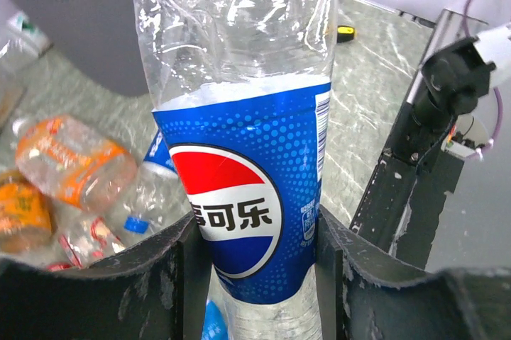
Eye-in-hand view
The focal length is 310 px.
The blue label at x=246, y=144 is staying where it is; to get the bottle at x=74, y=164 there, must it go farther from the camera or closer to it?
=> closer
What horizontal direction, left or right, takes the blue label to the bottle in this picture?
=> left
